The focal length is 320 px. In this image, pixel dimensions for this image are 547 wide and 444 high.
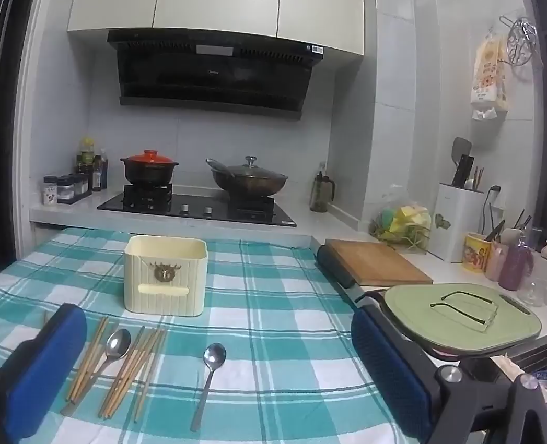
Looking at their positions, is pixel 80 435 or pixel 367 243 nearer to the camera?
pixel 80 435

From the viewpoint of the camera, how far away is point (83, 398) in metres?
0.33

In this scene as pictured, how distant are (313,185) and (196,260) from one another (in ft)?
3.71

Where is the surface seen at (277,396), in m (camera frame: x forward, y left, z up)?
(0.421, -0.015, -0.255)

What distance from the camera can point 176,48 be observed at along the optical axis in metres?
1.16

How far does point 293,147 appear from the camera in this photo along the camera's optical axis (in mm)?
1617

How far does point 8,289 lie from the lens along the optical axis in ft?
1.65

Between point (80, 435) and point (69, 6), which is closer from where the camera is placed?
point (80, 435)

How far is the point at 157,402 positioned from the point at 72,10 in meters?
1.43

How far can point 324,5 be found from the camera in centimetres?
111.8

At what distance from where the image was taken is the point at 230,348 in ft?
1.73

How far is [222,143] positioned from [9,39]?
1.10 metres

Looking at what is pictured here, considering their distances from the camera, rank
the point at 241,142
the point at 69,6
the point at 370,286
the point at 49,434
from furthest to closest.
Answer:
the point at 241,142
the point at 69,6
the point at 370,286
the point at 49,434

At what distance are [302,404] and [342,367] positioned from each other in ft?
0.41

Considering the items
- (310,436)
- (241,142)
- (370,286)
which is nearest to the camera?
(310,436)

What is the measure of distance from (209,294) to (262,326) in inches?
6.53

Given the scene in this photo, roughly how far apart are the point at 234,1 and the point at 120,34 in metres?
0.47

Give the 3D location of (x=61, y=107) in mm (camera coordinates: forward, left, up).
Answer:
(1063, 865, 484)

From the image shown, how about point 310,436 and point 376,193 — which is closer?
point 310,436

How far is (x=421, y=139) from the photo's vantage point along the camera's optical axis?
1.13 m

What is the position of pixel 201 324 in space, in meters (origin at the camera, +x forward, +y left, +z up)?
(0.582, 0.132, -0.198)

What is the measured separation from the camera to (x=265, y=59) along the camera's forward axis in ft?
4.19

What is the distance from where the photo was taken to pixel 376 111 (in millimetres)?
1145
